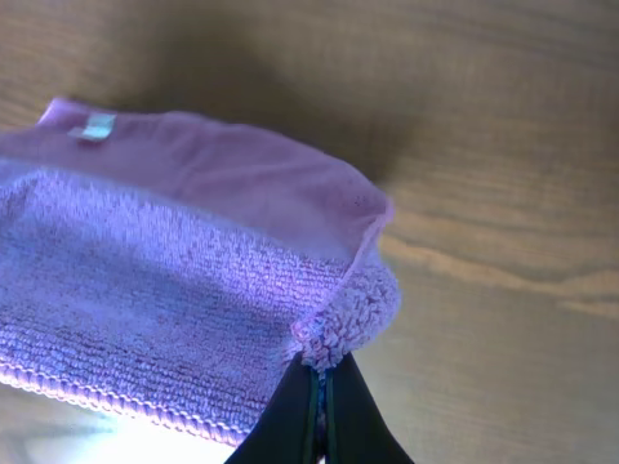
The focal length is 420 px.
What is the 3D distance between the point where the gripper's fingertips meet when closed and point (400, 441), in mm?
273

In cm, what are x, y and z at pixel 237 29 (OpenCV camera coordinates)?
(-6.0, -17.1, 35.1)

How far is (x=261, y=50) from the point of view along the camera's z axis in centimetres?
34.8

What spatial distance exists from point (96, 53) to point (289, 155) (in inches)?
7.85

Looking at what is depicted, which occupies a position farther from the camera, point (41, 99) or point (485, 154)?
point (41, 99)

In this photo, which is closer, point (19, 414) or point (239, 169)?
point (239, 169)

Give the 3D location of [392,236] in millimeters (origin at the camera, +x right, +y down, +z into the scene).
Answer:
(66, 4, 331)

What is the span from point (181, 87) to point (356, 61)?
14.8 cm

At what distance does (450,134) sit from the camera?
12.94 inches

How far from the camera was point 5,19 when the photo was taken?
14.72 inches

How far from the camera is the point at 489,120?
0.326 metres

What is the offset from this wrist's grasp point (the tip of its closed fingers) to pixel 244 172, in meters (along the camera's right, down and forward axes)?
(-0.050, -0.079, 0.215)

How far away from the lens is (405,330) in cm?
32.8

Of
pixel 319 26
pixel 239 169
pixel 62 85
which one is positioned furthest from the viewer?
pixel 62 85

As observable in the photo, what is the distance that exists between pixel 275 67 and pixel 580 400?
0.356 m

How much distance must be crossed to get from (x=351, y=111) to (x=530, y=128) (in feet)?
0.464

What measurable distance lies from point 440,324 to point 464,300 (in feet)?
0.086

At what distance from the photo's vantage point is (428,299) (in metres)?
0.327

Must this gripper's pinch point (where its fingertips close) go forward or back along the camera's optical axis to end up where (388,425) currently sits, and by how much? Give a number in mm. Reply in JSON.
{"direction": "forward", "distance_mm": 231}

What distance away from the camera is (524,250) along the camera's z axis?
319mm

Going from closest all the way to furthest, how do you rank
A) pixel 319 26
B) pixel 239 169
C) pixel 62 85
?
pixel 239 169 < pixel 319 26 < pixel 62 85

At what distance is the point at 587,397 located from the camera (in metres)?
0.311

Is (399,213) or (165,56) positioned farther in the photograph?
(165,56)

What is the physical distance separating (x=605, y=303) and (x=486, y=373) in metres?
0.104

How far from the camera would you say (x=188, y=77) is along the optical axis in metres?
0.354

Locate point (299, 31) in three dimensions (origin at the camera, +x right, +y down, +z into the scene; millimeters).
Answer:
(-8, -166, 345)

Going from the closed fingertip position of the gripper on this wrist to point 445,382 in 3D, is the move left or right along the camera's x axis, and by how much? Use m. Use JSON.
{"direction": "right", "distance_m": 0.104}
